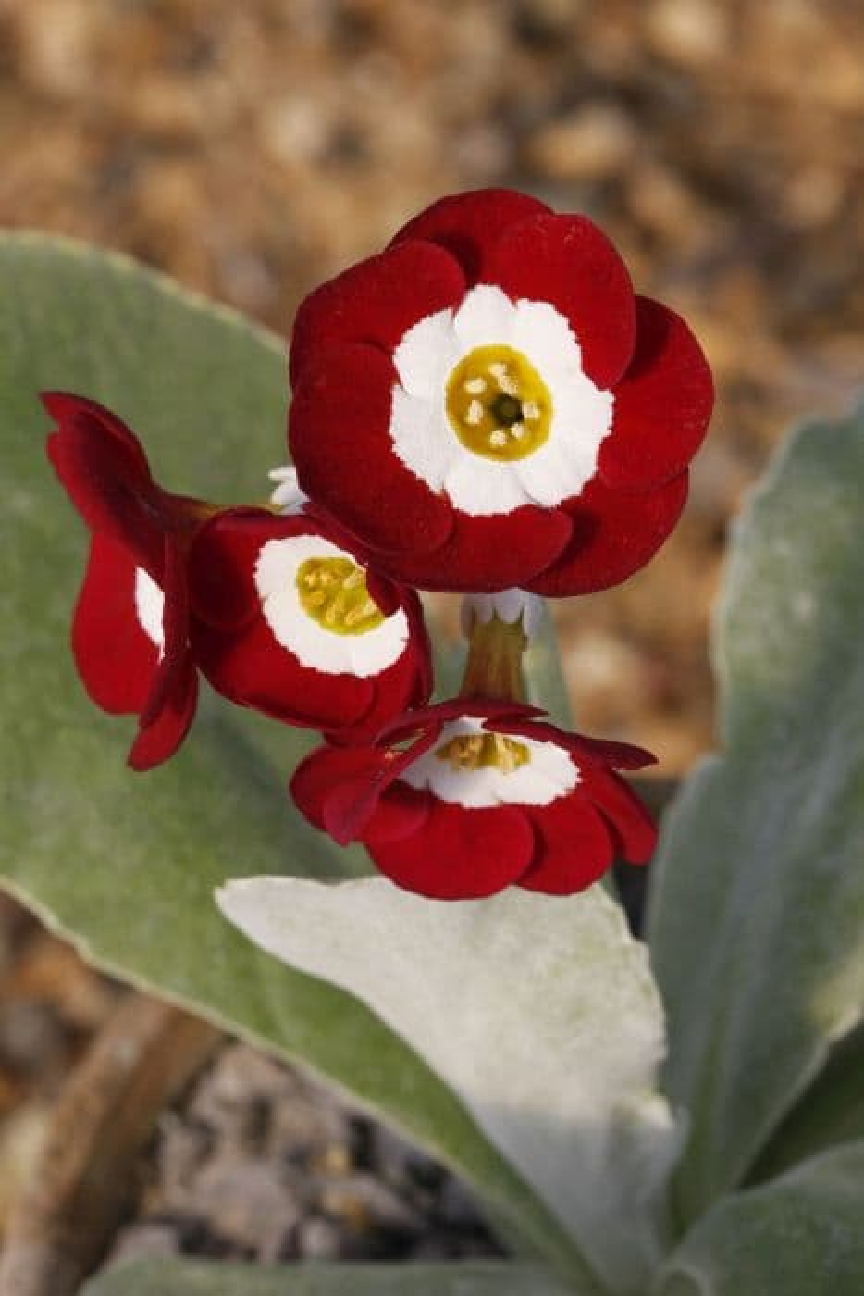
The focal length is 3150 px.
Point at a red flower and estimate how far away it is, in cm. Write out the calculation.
Pixel: (496, 400)
Endpoints: (300, 308), (685, 493)
Apparent size = √((685 - 300)² + (493 - 308)²) = 427 px
True size ≈ 2.7 cm
Distance = focal length × true size / apparent size = 3150 × 2.7 / 427 = 19.9 cm
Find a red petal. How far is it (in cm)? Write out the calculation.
Pixel: (361, 454)
Endpoints: (317, 350), (407, 552)
Apparent size = √((407 - 317)² + (552 - 350)²) = 221 px
True size ≈ 1.4 cm
Distance = focal length × true size / apparent size = 3150 × 1.4 / 221 = 20.0 cm
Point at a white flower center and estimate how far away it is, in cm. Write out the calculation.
Pixel: (470, 410)
Endpoints: (428, 315), (567, 498)
Apparent size = √((567 - 428)² + (498 - 315)²) = 230 px
True size ≈ 1.5 cm
Distance = focal length × true size / apparent size = 3150 × 1.5 / 230 = 20.5 cm
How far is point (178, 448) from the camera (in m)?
0.276
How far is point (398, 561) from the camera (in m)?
0.195
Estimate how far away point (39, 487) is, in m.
0.267
